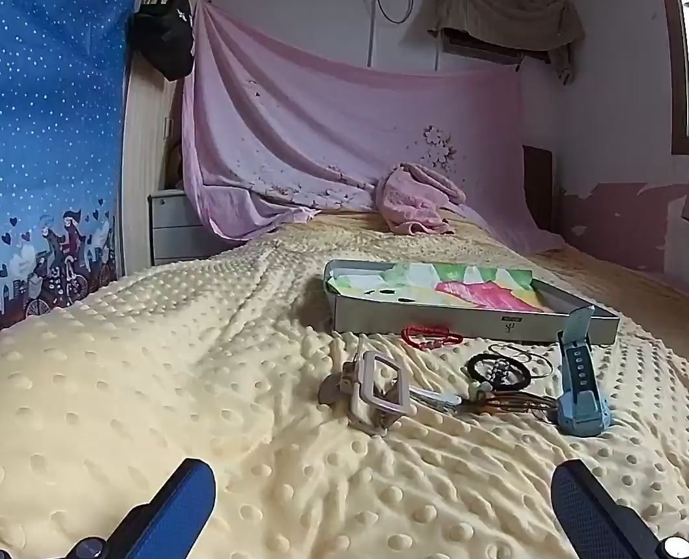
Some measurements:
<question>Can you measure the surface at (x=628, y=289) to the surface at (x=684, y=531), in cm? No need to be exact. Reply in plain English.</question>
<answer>~111 centimeters</answer>
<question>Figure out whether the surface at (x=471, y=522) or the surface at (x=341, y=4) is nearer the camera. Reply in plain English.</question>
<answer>Looks like the surface at (x=471, y=522).</answer>
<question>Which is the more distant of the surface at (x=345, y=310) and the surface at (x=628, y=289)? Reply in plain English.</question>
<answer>The surface at (x=628, y=289) is further away.</answer>
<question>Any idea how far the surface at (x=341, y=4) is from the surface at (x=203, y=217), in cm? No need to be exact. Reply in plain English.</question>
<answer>Around 136 centimeters, point to point.</answer>
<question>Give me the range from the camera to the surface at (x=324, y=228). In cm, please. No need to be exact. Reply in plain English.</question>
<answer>Approximately 139 centimeters.</answer>
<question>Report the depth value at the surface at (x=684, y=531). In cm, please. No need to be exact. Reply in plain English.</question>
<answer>The surface at (x=684, y=531) sits about 12 centimeters away.</answer>
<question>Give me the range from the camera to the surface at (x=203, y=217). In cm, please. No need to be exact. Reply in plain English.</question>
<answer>Its depth is about 147 centimeters.</answer>
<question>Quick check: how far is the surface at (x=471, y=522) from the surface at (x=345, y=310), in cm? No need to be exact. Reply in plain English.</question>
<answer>About 25 centimeters.</answer>
